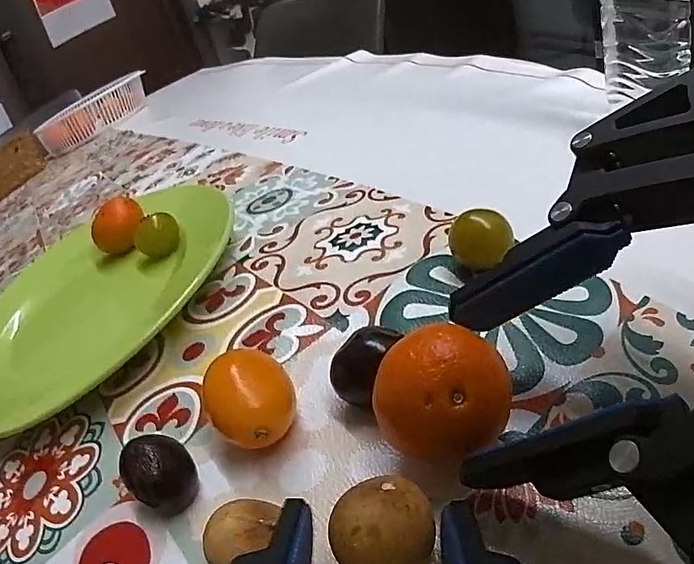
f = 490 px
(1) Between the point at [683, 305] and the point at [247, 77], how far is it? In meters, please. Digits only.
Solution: 0.778
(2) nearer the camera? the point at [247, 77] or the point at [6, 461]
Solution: point at [6, 461]
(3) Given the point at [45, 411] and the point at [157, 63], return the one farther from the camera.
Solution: point at [157, 63]
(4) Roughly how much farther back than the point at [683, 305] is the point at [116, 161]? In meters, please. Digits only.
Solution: 0.430
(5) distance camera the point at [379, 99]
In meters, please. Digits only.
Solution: 0.461
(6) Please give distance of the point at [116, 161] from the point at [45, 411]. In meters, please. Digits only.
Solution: 0.497
